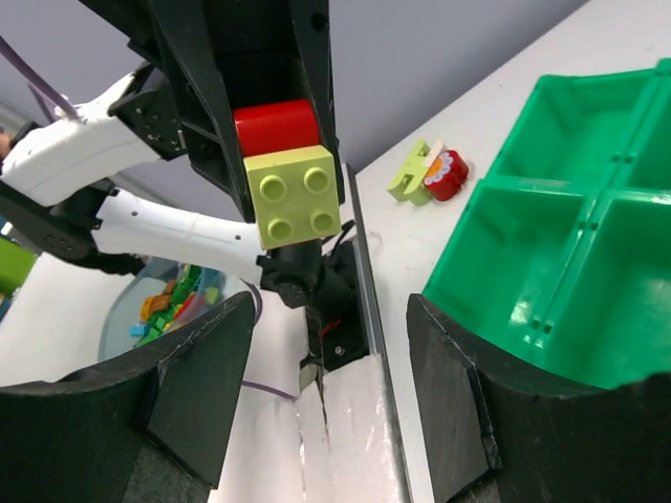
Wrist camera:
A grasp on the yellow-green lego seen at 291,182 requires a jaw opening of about 3.0 cm.
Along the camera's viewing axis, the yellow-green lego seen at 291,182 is 14.7 cm out.
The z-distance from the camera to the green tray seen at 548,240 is 42.0 cm.
